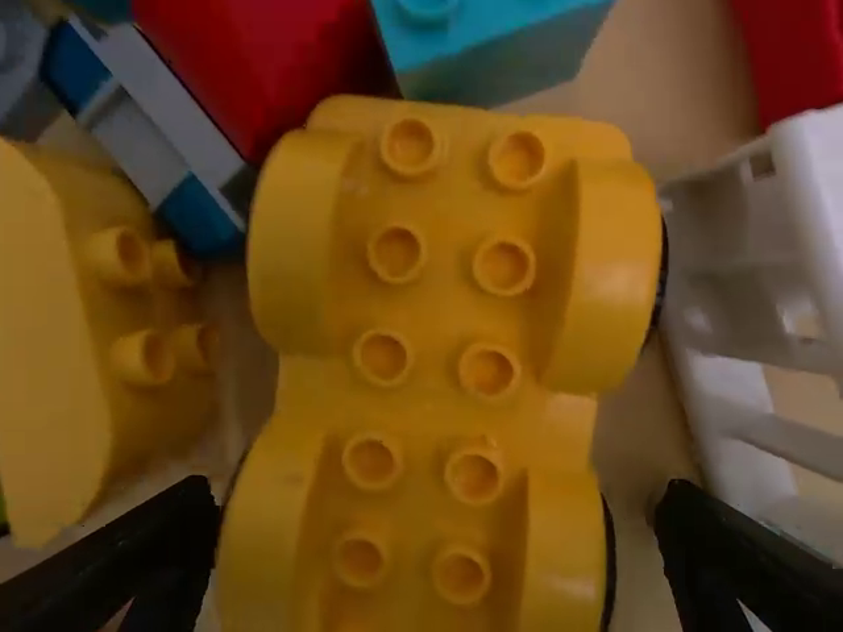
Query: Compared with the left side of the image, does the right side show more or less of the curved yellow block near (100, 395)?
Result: less
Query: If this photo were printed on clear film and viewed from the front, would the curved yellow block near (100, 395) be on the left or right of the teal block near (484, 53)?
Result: left
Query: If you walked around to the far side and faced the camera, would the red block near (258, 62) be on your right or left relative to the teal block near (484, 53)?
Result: right
